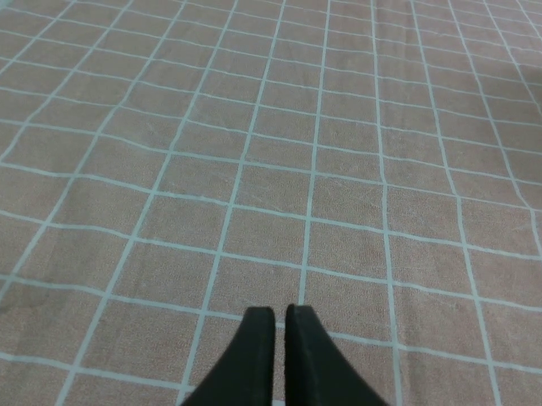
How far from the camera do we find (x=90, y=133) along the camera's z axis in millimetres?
344

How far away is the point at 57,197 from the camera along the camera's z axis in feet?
0.973

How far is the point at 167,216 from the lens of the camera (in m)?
0.297

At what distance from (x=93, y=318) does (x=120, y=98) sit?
0.634ft

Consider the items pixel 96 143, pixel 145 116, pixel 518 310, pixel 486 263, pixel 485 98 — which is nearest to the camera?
pixel 518 310

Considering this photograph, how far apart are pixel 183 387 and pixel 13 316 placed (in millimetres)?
88

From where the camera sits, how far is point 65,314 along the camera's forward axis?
0.793ft

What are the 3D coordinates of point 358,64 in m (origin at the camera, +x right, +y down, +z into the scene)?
(0.079, -0.127, 0.470)

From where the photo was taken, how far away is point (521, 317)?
0.279 m

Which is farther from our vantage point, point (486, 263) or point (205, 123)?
point (205, 123)

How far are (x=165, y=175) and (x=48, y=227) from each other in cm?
7.7

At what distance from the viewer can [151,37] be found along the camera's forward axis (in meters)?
0.455

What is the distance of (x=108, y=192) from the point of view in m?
0.305

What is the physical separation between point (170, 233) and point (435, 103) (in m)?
0.266

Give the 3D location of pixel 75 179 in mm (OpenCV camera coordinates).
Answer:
(-119, -14, 310)

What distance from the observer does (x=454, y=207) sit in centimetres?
33.9

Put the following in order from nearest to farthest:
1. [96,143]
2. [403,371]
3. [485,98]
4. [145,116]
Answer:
1. [403,371]
2. [96,143]
3. [145,116]
4. [485,98]

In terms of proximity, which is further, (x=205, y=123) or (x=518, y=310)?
(x=205, y=123)

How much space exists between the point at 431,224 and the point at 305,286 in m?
0.102

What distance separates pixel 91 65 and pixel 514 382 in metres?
0.364

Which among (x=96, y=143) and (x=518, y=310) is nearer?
(x=518, y=310)

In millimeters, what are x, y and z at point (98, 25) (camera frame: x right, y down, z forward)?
(-154, -159, 458)

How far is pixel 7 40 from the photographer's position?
41.7 cm
